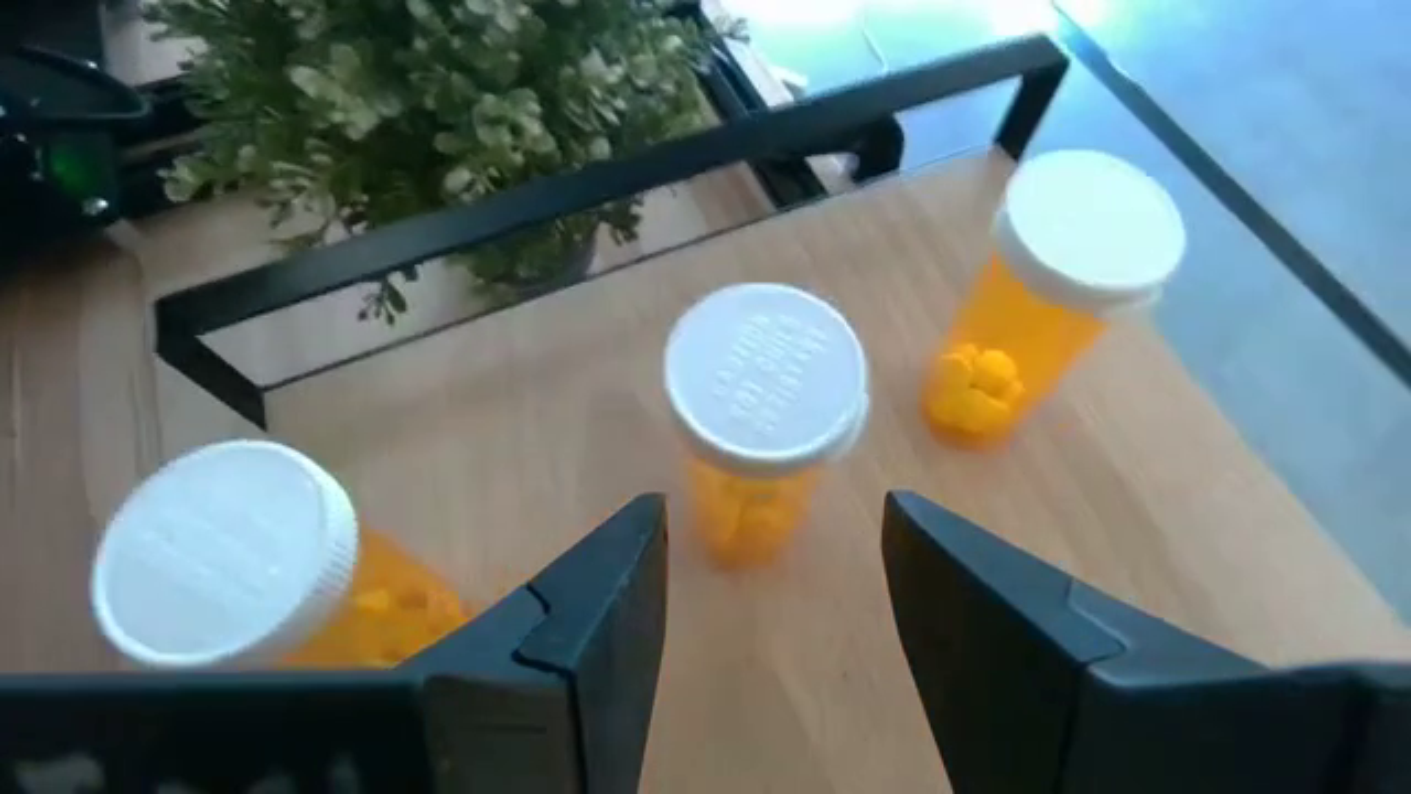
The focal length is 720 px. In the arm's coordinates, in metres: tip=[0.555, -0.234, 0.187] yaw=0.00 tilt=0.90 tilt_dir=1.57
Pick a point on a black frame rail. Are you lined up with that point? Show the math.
Black frame rail: pixel (796, 129)
Where the gripper would land if lowered vertically: (789, 519)
Gap right in the image ~ 0.005 m
Gap up in the image ~ 0.087 m
Image right, in the arm's axes = (cos(yaw), sin(yaw)) = (cos(0.00), sin(0.00)) = (1.000, 0.000)
Image up, in the arm's axes = (-sin(yaw), cos(yaw)) = (0.000, 1.000)
Move = gap right * image right + gap up * image up = 0.005 * (1.000, 0.000) + 0.087 * (0.000, 1.000) = (0.005, 0.087) m
New position = tip + move = (0.555, -0.234) + (0.005, 0.087) = (0.560, -0.147) m
Distance to move = sqrt(0.005**2 + 0.087**2) = 0.087 m
Lined up (within 0.02 m)? 0.087 >= 0.02, so no
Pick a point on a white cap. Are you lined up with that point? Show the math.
White cap: pixel (228, 552)
Where the gripper would land if lowered vertically: (789, 519)
Gap right in the image ~ -0.066 m
Gap up in the image ~ -0.014 m
Image right, in the arm's axes = (cos(yaw), sin(yaw)) = (cos(0.00), sin(0.00)) = (1.000, 0.000)
Image up, in the arm's axes = (-sin(yaw), cos(yaw)) = (0.000, 1.000)
Move = gap right * image right + gap up * image up = -0.066 * (1.000, 0.000) + (-0.014) * (0.000, 1.000) = (-0.066, -0.014) m
New position = tip + move = (0.555, -0.234) + (-0.066, -0.014) = (0.489, -0.248) m
Distance to move = sqrt((-0.066)**2 + (-0.014)**2) = 0.067 m
Lined up (within 0.02 m)? 0.067 >= 0.02, so no
